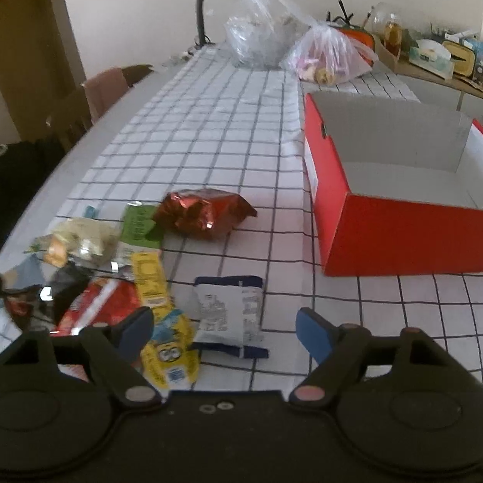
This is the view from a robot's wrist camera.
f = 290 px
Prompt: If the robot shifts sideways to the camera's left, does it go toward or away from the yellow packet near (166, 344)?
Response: toward

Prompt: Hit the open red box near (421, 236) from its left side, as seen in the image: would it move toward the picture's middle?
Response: no

